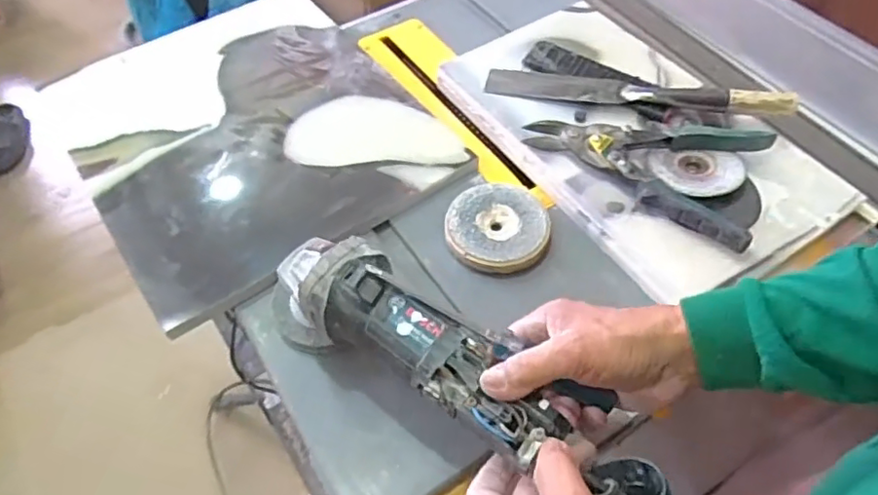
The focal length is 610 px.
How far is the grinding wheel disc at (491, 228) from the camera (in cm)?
60.4
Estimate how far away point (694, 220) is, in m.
0.56
